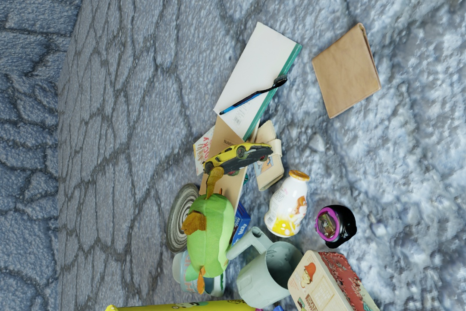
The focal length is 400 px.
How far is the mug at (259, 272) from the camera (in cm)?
66.9
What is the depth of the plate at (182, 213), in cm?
99.5
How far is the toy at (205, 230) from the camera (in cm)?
73.6
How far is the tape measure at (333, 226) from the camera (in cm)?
58.7
